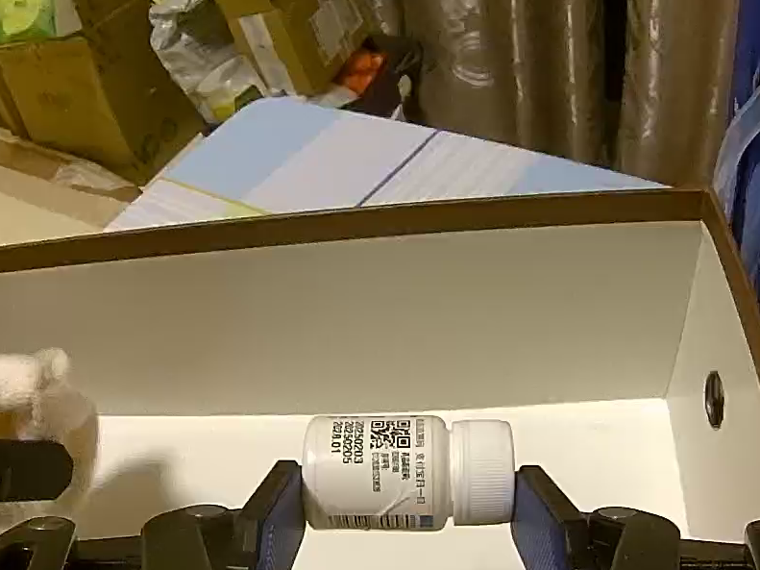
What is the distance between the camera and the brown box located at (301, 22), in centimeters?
~89.0 cm

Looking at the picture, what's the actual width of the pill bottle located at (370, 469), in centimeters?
~2.3 cm

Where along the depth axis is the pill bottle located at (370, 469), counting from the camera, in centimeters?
~13.6 cm

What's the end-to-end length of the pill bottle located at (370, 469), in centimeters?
~4.1 cm

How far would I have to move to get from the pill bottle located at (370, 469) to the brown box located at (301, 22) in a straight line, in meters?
~0.867 m

